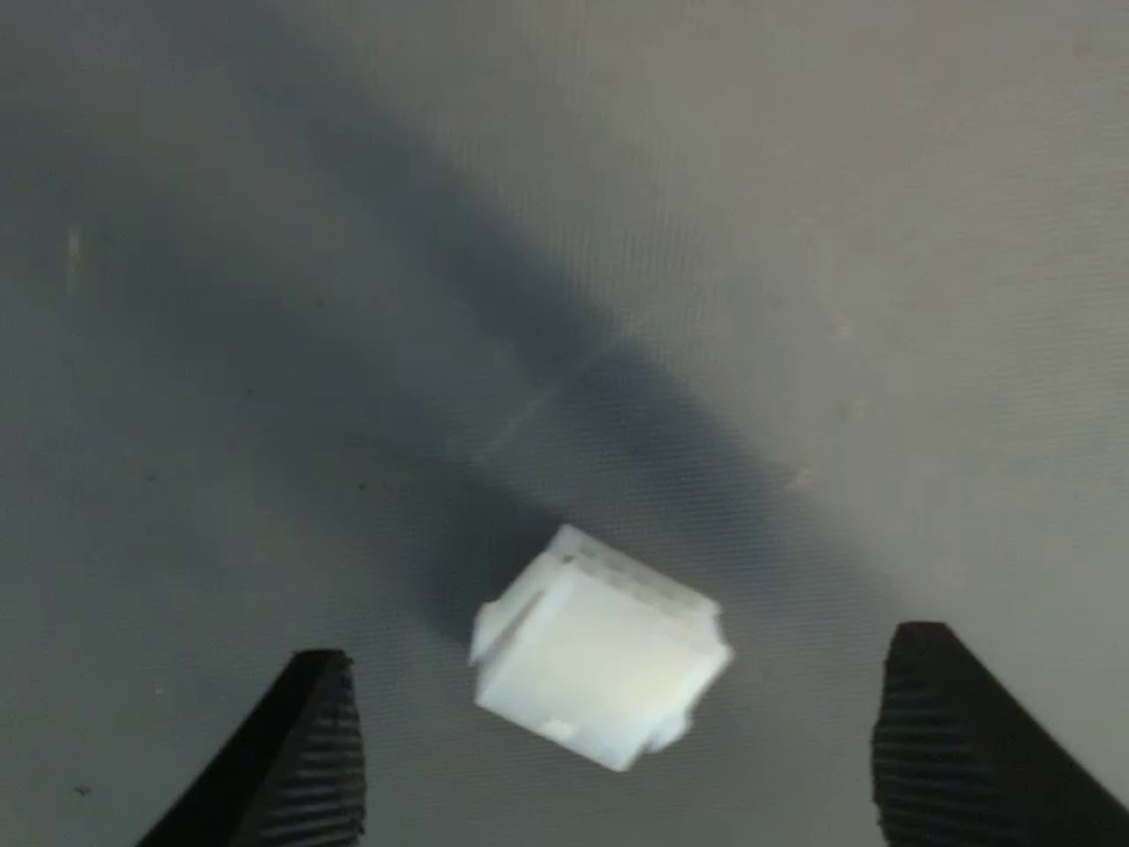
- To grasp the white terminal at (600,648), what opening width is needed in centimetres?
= 2.9
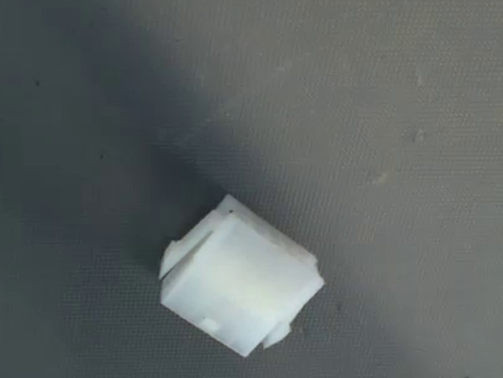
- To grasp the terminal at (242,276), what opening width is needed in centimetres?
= 2.8
